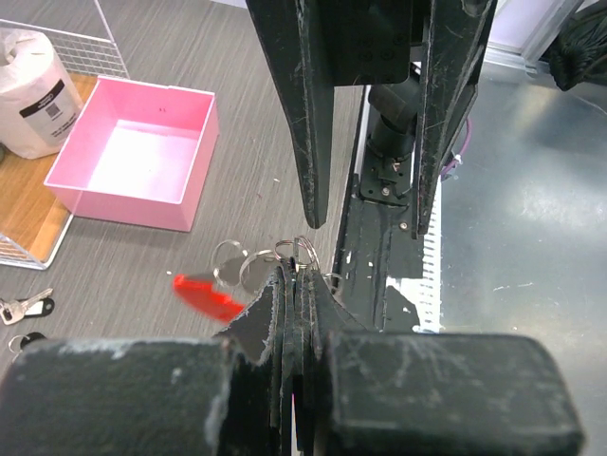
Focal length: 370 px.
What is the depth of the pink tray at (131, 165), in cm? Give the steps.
Real size ~ 17.8 cm
Edge pixels: (122, 221), (142, 83)
Apparent size = sqrt((142 - 122)**2 + (221 - 83)**2) = 139 px
Distance = focal length * real size / apparent size = 370 * 17.8 / 139 = 47.4 cm
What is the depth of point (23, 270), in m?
0.42
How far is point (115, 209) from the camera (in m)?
0.43
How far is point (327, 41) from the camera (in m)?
0.16
